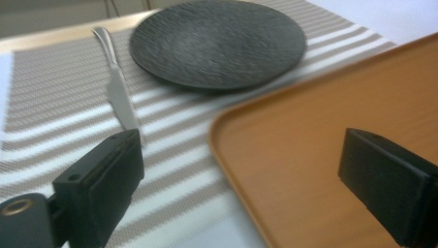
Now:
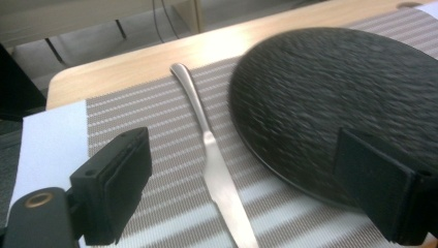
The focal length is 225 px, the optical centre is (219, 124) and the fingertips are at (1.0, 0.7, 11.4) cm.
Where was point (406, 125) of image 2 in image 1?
[259, 52]
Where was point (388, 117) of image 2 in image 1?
[249, 49]
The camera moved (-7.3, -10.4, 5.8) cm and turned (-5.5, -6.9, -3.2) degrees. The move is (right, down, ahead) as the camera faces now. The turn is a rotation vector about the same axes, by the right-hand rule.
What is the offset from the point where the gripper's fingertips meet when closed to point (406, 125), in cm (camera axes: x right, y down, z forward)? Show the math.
In image 1: (259, 52)
Lens distortion: small
Without the rotation = (259, 52) rotated by (5.5, 6.9, 3.2) degrees = (295, 28)
Disparity in x = 295 - 406 = -111 px
Pixels from centre = 295 - 219 = 76 px
Depth = (focal length · move right - pixels from centre · move ahead) / disparity = (225 · (-7.3) - 76 · 5.8) / (-111) = (-1642.5 - 440.8) / (-111) = -2083.3 / (-111) = 18.8 cm
Right of the camera ≈ 15.9 cm
Down from the camera ≈ 0.1 cm
From the fingertips = (right, down, depth) - fingertips = (15.9, 0.1, 18.8) - (1.0, 0.7, 11.4) = (14.9, -0.6, 7.4) cm
Between the fingers? no
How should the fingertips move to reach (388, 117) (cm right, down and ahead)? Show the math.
In image 1: (249, 49)
Lens distortion: small
Without the rotation = (249, 49) rotated by (5.5, 6.9, 3.2) degrees = (284, 25)
Disparity in x = 284 - 388 = -104 px
Pixels from centre = 284 - 219 = 65 px
Depth = (focal length · move right - pixels from centre · move ahead) / disparity = (225 · (-7.3) - 65 · 5.8) / (-104) = (-1642.5 - 377) / (-104) = -2019.5 / (-104) = 19.4 cm
Right of the camera ≈ 14.8 cm
Down from the camera ≈ -0.6 cm
From the fingertips = (right, down, depth) - fingertips = (14.8, -0.6, 19.4) - (1.0, 0.7, 11.4) = (13.8, -1.3, 8.0) cm
Between the fingers? no
